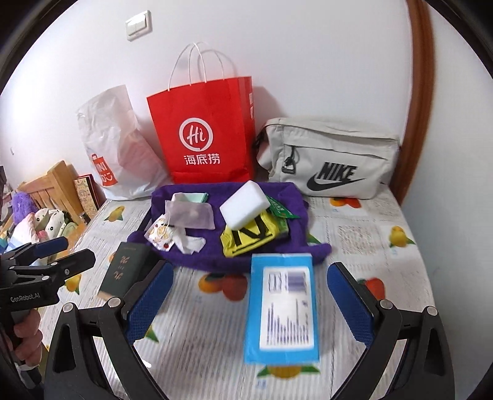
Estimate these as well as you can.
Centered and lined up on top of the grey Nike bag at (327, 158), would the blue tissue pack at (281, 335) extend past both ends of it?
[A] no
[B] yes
[A]

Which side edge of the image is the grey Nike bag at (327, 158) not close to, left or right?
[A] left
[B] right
[A]

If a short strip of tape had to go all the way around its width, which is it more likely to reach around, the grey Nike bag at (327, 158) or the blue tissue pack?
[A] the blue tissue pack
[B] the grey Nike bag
[A]

